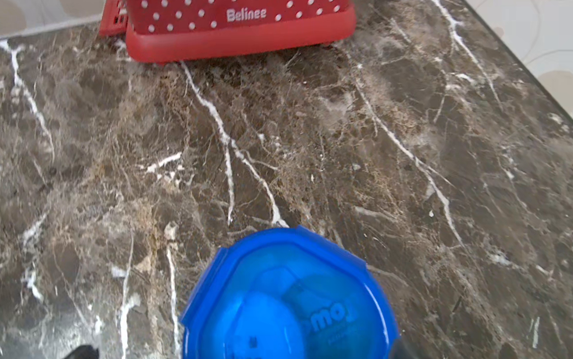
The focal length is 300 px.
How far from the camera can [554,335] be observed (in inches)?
11.43

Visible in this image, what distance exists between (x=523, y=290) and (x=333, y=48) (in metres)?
0.312

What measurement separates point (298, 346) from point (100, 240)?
0.741 feet

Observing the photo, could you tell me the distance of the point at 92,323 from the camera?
226 mm

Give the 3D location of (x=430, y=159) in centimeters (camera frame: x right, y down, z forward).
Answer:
(15.2, -2.0, 35.2)

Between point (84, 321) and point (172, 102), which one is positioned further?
point (172, 102)

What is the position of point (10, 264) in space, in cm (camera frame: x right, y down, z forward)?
(-24.7, 7.1, 23.2)

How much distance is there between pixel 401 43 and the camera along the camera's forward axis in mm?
426

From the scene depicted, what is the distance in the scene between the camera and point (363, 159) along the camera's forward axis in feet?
1.108

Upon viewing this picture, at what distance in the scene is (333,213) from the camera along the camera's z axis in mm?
305

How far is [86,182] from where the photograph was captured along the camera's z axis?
276mm

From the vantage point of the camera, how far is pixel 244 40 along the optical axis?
0.340 m

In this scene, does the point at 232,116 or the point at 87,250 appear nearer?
the point at 87,250

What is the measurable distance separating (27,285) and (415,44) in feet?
1.663

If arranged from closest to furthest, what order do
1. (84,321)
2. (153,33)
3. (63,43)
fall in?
(84,321) → (153,33) → (63,43)

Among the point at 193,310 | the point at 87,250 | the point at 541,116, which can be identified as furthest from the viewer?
the point at 541,116

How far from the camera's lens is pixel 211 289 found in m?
0.119

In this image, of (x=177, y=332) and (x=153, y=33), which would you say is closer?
(x=177, y=332)

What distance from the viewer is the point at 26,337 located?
8.37 inches

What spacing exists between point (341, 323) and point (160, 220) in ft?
0.678

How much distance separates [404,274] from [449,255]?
0.165 feet

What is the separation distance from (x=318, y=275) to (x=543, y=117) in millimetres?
405

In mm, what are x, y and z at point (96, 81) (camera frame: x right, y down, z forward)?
(-226, -108, 328)
